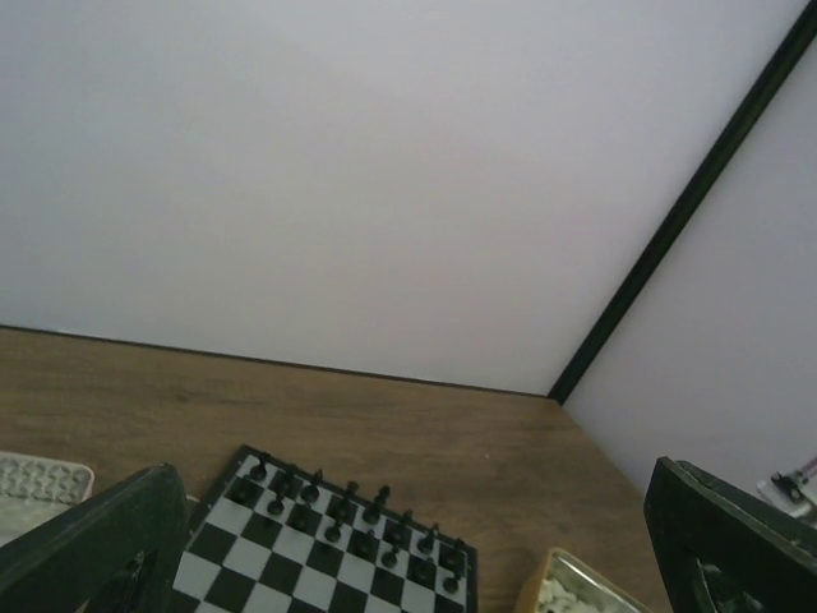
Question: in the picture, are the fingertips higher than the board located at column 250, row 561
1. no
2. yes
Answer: 2.

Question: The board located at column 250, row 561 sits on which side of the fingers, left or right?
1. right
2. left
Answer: 2.

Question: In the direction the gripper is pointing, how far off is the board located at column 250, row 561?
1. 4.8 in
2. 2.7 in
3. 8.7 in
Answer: 3.

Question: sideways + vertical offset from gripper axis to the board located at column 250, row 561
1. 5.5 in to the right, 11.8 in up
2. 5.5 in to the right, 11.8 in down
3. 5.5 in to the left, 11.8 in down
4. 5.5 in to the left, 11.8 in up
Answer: 3.

